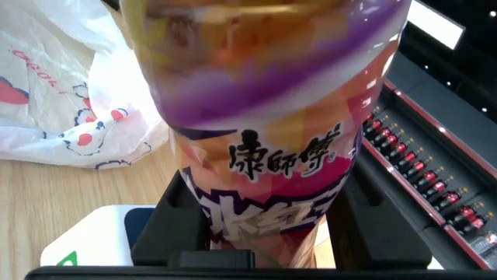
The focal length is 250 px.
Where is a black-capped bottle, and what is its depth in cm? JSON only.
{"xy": [420, 164], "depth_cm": 170.6}
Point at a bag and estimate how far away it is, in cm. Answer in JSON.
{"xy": [64, 47], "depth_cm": 33.1}
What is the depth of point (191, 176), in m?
0.072
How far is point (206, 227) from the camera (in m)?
0.081
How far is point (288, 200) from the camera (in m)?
0.072
